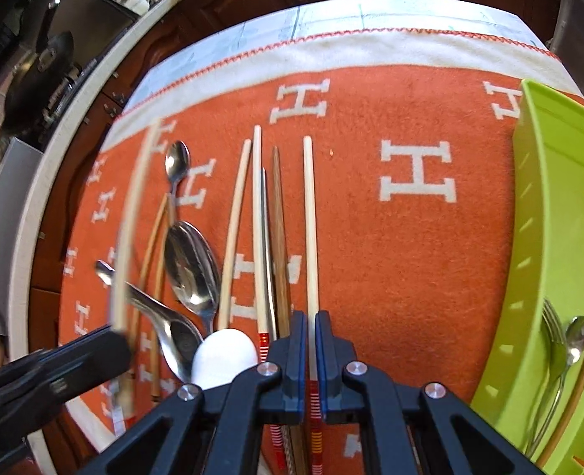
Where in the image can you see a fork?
[552,327]

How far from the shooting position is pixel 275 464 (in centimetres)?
11.2

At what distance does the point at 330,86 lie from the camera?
0.18 meters

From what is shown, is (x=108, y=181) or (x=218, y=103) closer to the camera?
(x=218, y=103)

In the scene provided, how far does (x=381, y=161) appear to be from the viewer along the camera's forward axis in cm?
14.5

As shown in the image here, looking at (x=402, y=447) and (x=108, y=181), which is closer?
(x=402, y=447)

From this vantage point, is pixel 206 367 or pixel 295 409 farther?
pixel 206 367

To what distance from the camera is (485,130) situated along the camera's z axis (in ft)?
0.41

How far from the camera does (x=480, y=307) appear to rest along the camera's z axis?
102 millimetres

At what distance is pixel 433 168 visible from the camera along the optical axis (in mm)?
132

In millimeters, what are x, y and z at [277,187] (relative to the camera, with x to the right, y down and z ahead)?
(-10, -32, 163)

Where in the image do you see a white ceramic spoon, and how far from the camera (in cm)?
[224, 357], 13.1 cm

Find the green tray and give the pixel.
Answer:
(559,223)

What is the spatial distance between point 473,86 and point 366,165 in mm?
119

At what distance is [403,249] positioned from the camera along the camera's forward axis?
126 mm

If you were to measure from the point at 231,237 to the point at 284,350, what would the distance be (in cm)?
9.4

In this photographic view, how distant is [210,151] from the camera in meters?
0.20

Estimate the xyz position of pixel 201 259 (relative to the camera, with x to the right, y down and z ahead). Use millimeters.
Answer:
(-57, 13, 154)

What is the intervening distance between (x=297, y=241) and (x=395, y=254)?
0.06 meters

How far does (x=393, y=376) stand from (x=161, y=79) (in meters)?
0.49
